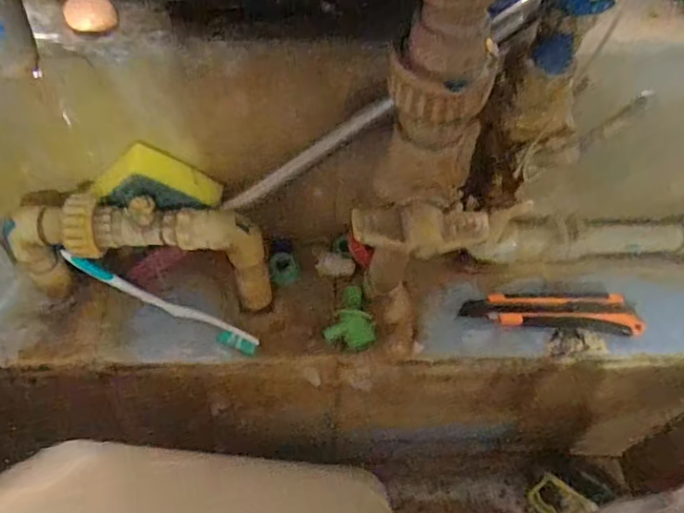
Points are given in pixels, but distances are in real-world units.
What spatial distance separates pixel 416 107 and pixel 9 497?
0.324 metres

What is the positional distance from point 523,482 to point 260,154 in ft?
1.647

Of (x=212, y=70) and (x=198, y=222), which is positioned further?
(x=198, y=222)

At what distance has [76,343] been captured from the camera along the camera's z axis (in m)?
0.477

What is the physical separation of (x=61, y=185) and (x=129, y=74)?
13.8 cm

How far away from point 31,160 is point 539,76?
14.52 inches

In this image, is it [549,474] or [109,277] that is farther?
[549,474]

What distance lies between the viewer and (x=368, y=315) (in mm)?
486

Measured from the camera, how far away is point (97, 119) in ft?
1.329

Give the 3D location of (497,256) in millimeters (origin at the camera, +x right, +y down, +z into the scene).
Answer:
(145, 0, 518)

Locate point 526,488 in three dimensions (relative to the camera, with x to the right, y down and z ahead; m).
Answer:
(0.224, 0.282, 0.656)

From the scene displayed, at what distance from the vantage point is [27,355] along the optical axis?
0.462m

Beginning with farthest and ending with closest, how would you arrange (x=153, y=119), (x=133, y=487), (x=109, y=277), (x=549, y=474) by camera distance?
(x=549, y=474) > (x=109, y=277) > (x=153, y=119) > (x=133, y=487)

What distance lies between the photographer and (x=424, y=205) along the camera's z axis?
311mm

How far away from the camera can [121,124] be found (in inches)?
16.16

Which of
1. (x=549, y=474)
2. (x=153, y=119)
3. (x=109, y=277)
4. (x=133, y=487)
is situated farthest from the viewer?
(x=549, y=474)

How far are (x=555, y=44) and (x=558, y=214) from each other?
0.646ft

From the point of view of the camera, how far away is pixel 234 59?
37.3 cm

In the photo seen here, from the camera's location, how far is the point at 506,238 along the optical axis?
513 millimetres

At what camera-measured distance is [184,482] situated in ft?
1.267

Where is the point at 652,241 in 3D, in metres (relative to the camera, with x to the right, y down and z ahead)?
(0.291, -0.013, 0.522)

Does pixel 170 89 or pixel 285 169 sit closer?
pixel 170 89

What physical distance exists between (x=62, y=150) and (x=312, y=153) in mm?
190
